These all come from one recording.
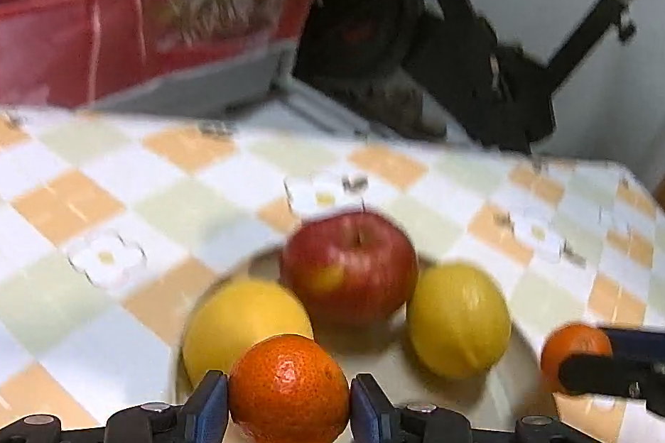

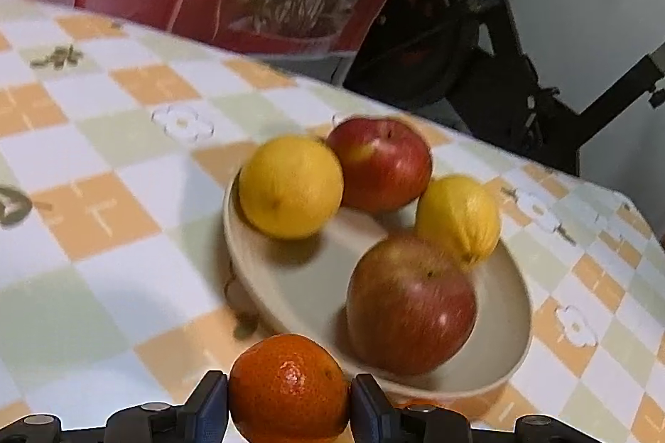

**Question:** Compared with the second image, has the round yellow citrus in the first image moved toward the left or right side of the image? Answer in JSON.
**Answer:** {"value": "right"}

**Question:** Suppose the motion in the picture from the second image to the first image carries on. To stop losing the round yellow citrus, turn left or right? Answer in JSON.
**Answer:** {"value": "right"}

